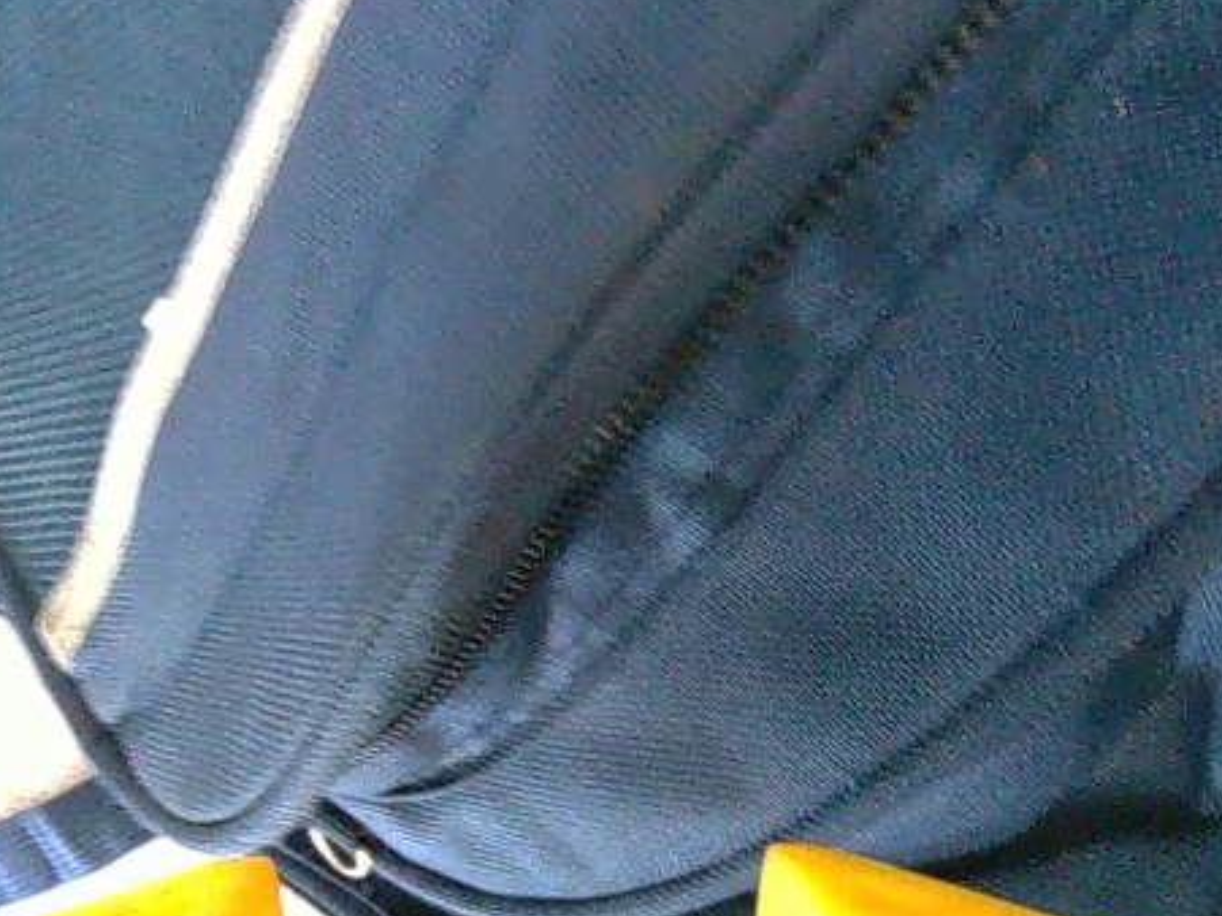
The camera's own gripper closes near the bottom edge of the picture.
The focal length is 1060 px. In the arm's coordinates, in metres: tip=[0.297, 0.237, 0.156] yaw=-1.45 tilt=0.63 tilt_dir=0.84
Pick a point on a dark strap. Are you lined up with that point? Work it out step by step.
Dark strap: pixel (69, 836)
Spot straight below the gripper: (807, 685)
Error right in the image ≈ -0.194 m
Error up in the image ≈ -0.049 m
Image right, in the arm's axes = (cos(yaw), sin(yaw)) = (cos(-1.45), sin(-1.45)) = (0.121, -0.993)
Image up, in the arm's axes = (-sin(yaw), cos(yaw)) = (0.993, 0.121)
Move = error right × image right + error up × image up = -0.194 × (0.121, -0.993) + (-0.049) × (0.993, 0.121) = (-0.072, 0.187) m
Target = tip + move = (0.297, 0.237) + (-0.072, 0.187) = (0.225, 0.424) m
Distance to move = √((-0.072)² + 0.187²) = 0.200 m
Lined up (within 0.02 m)? 0.200 ≥ 0.02, so no
